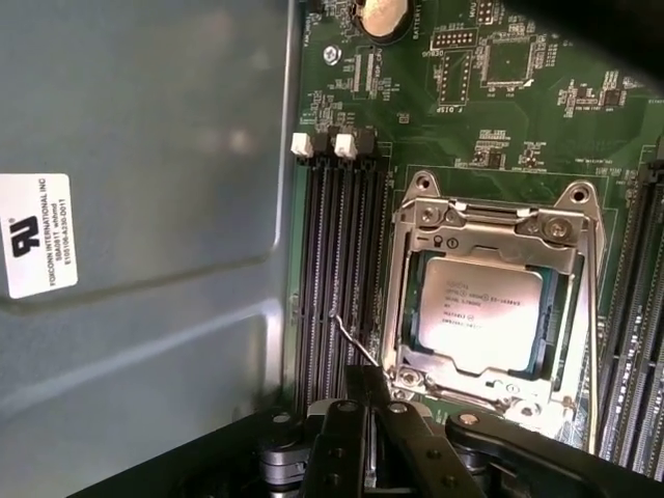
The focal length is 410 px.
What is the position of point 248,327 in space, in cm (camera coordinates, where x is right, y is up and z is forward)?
(-3.9, -3.4, 19.0)

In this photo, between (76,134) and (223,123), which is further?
(223,123)

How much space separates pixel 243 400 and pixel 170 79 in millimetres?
143

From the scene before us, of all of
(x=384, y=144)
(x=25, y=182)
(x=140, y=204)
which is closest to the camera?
(x=25, y=182)

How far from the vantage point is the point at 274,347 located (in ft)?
0.681

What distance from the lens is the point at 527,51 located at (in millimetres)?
144

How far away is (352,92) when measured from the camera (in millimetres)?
175

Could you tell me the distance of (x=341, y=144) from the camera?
0.526ft

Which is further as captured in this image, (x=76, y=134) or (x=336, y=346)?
(x=336, y=346)

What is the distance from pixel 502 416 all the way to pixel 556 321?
4.4cm

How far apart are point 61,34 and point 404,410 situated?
0.131 meters

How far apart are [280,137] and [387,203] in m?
0.057

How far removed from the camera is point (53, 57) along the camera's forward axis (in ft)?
0.322

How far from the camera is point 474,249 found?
0.505ft

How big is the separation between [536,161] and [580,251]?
35 millimetres

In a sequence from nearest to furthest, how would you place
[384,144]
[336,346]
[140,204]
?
[140,204], [384,144], [336,346]

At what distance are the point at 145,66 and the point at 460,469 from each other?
134mm

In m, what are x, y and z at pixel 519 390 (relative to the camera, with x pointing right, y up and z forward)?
(0.070, -0.051, 0.152)

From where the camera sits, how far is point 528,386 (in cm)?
15.1

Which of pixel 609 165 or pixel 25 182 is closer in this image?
pixel 25 182

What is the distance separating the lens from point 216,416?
0.589 ft

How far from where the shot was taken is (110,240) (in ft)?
0.389

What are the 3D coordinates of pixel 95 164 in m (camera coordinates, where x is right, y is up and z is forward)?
(-0.065, 0.024, 0.111)
